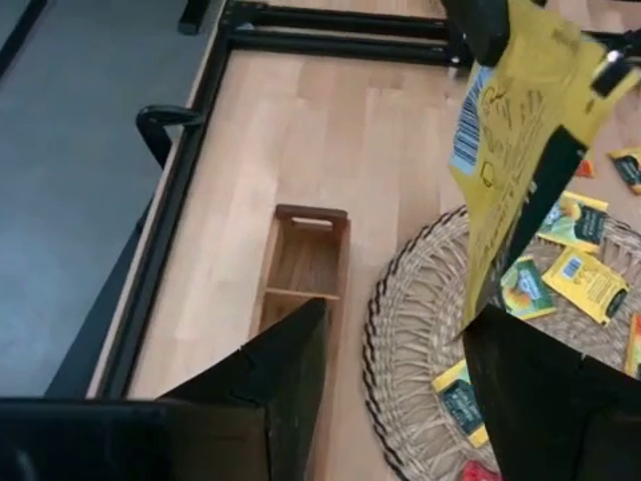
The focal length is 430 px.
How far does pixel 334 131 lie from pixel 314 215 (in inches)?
6.70

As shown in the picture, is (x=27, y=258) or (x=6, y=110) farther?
(x=6, y=110)

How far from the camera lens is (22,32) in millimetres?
1915

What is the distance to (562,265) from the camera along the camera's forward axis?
1.441 feet

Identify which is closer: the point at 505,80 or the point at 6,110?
the point at 505,80

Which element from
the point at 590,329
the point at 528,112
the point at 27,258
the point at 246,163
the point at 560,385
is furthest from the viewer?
the point at 27,258

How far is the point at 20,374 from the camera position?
4.105ft

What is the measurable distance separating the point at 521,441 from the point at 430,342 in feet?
1.17

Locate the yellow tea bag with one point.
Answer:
(520, 134)

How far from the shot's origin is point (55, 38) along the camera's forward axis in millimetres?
1892

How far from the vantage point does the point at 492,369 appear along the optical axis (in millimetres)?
82

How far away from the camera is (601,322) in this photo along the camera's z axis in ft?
1.35

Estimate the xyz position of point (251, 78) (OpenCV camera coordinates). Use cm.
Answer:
(-9.1, -21.8, 59.0)

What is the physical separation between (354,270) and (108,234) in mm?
1225

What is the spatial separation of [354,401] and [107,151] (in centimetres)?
151.9

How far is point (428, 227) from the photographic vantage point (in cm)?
47.3

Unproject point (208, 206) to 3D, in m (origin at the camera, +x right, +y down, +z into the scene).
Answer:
(-0.125, -0.038, 0.499)

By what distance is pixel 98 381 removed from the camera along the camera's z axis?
402 millimetres
